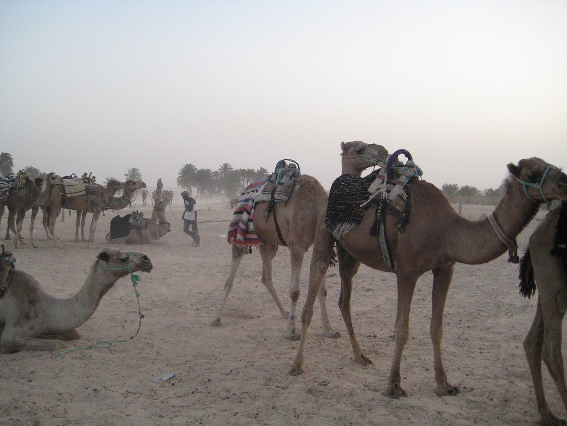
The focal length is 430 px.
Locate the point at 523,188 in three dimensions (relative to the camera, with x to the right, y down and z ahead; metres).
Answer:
(1.93, -0.19, 3.47)

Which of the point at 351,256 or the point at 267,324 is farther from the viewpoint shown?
the point at 267,324

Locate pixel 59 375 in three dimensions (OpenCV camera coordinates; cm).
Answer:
(-236, 171, 455)

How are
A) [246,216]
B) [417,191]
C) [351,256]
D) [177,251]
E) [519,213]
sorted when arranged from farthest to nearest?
1. [177,251]
2. [246,216]
3. [351,256]
4. [417,191]
5. [519,213]

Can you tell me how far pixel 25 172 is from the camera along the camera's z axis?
14.2 meters

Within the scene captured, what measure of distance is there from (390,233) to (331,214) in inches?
32.1

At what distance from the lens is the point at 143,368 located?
4891mm

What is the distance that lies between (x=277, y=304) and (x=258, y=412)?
133 inches

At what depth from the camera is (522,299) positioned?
7984 millimetres

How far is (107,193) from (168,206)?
103 feet

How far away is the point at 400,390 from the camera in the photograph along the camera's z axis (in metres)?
4.30

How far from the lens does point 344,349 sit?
5805 mm

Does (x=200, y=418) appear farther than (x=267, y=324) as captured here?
No

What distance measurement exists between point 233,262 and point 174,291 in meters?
2.16

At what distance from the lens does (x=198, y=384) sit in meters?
4.52

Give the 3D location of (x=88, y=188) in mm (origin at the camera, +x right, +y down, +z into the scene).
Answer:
(-6672, -843, 14773)

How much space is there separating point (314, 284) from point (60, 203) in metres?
12.4

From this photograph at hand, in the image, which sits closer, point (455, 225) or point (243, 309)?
point (455, 225)

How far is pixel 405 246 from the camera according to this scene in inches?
165

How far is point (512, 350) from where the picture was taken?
5.58m

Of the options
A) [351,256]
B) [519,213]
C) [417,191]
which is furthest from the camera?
[351,256]

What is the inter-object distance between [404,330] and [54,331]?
13.7 feet

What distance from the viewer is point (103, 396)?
163 inches
